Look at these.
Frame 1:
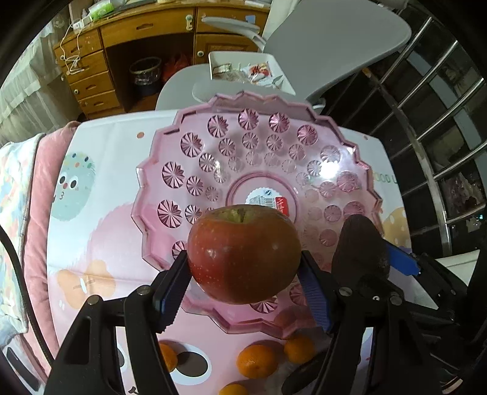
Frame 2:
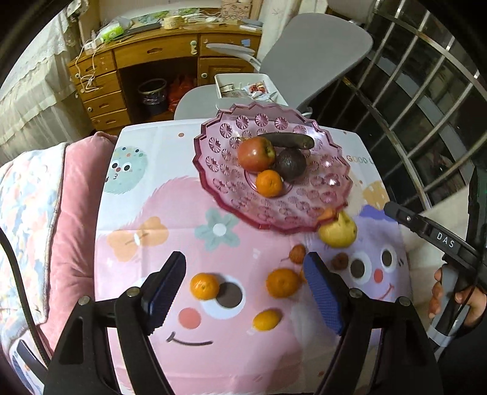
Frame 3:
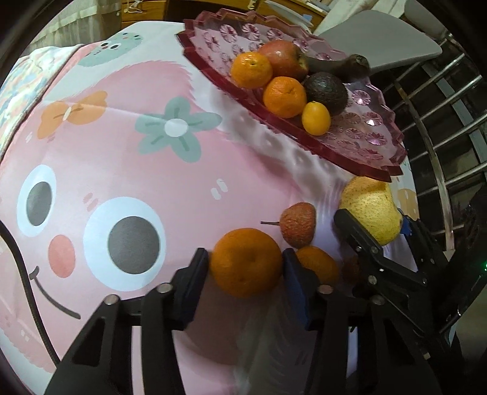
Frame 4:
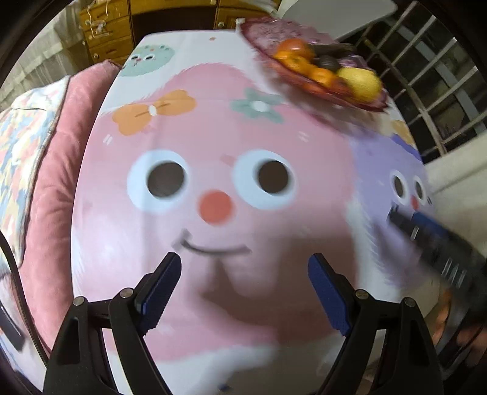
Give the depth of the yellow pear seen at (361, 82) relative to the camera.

182 mm

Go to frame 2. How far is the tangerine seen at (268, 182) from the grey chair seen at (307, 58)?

519 mm

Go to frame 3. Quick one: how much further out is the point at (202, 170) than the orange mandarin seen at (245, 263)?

43 mm

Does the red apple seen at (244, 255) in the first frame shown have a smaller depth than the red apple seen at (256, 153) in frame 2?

yes

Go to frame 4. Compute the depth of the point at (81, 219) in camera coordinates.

145 mm

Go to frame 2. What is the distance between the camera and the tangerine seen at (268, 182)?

297 mm

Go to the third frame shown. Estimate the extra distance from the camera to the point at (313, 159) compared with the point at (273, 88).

32 mm

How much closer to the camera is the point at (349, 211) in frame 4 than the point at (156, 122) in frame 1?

47 mm

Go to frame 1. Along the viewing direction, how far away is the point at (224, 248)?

79 mm

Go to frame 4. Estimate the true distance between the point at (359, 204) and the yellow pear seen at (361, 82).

177 mm

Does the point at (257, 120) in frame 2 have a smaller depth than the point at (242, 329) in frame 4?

no

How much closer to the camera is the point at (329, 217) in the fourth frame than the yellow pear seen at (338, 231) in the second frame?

66 mm

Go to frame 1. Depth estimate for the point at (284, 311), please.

142 mm

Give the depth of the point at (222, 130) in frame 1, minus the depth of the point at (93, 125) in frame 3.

101 mm

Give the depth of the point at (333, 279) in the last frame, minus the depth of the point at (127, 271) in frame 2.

-161 mm

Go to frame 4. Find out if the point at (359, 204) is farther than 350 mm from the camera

no

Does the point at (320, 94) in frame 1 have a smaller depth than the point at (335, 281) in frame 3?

no

